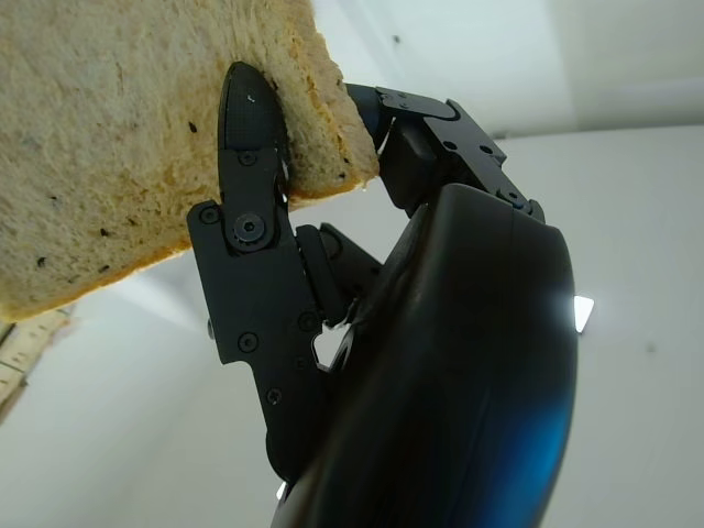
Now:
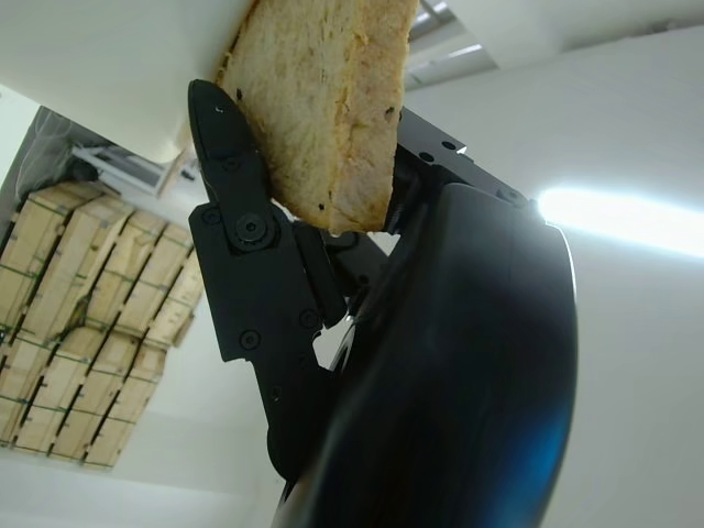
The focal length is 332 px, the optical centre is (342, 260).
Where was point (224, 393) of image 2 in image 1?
[60, 487]
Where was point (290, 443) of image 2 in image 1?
on the gripper
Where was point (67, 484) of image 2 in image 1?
out of view
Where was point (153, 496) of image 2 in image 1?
out of view
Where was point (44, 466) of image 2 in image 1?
out of view
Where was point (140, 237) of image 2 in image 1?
out of view
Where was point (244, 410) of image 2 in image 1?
[87, 509]
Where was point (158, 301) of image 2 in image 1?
out of view
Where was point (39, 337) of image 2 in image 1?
out of view
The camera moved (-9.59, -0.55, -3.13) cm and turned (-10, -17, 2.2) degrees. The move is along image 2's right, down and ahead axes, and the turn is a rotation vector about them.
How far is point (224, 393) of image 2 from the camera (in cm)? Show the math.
Same point in image 1: (60, 487)
Lens distortion: too large to triangulate
Depth ≈ 358.5 cm
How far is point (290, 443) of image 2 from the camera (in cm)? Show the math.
Same point in image 1: it moves with the camera, so can't triangulate
Depth ≈ 7.2 cm
